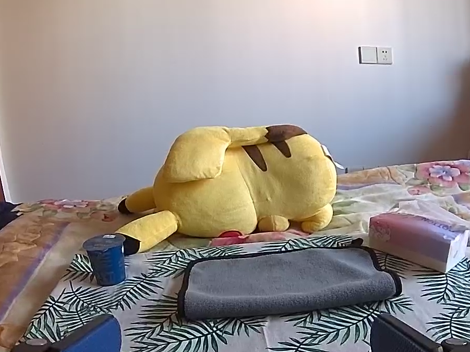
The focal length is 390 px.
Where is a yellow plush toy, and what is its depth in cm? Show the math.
Location: (245, 180)
Opposite edges: (218, 127), (230, 230)
Apparent span = √((230 − 218)² + (230 − 127)²) = 104 px
Actual span ≈ 21.6 cm
Depth = focal length × actual span / apparent span = 390 × 21.6 / 104 = 81.0 cm
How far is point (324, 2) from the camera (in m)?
1.565
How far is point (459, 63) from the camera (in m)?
1.671
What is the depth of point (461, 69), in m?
1.680
